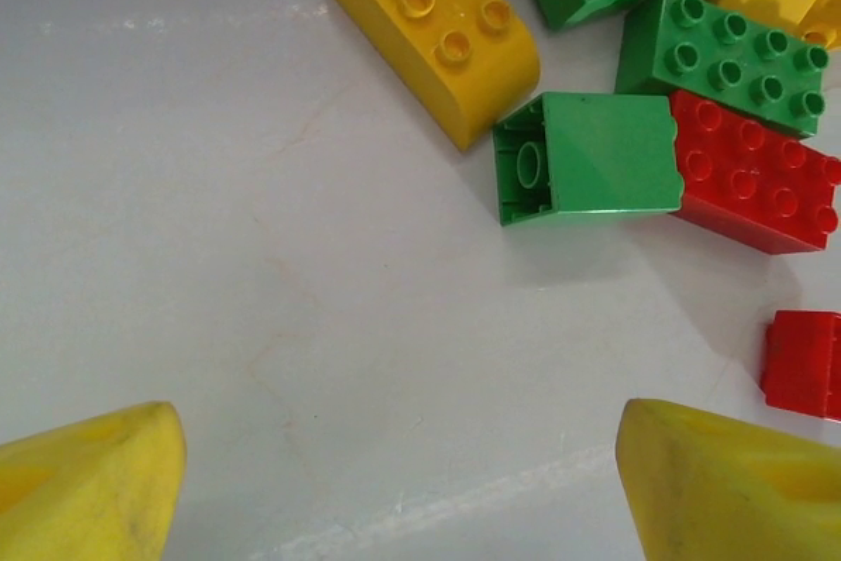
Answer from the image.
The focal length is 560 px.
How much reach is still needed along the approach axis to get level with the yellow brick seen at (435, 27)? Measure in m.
Still 0.088 m.
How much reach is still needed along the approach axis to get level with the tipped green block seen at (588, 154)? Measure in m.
Still 0.067 m.
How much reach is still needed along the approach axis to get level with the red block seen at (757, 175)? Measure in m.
Still 0.090 m.
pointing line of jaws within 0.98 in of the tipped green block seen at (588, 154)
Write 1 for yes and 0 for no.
0
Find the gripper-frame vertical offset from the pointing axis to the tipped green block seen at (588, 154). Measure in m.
It's 0.026 m up.
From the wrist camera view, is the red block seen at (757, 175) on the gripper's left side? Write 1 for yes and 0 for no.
0
